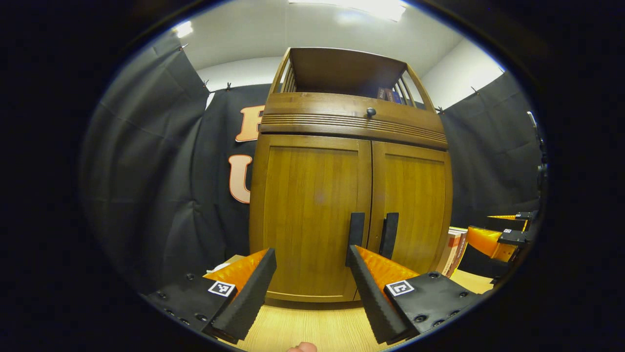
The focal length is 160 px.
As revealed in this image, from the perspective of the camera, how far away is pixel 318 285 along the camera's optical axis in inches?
13.05

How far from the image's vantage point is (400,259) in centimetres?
33.1

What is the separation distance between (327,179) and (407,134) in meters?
0.274

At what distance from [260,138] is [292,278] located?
0.422 meters

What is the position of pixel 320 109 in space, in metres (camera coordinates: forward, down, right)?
(0.380, -0.209, 0.023)

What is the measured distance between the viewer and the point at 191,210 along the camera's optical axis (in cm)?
71.6

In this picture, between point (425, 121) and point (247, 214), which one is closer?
point (425, 121)

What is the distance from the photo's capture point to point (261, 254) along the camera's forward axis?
12.6cm

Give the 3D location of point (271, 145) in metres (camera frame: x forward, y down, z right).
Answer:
(0.359, -0.089, -0.096)

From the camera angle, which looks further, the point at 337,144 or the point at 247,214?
the point at 247,214

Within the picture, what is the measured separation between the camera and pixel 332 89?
817 mm

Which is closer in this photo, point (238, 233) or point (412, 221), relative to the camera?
point (412, 221)

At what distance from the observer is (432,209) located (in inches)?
13.77

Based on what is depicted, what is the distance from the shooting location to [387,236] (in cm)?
30.1

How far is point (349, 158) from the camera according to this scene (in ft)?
1.192

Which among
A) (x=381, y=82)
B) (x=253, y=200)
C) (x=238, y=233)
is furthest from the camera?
(x=238, y=233)

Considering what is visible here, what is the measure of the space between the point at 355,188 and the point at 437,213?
0.956ft

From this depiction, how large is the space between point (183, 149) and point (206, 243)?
0.681m

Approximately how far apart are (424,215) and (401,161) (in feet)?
0.621

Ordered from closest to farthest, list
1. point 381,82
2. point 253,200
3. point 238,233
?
point 253,200 < point 381,82 < point 238,233

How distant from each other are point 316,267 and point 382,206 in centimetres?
24.1

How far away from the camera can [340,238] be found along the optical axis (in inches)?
13.54

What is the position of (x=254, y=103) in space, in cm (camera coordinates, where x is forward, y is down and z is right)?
(93.1, -60.2, -40.7)
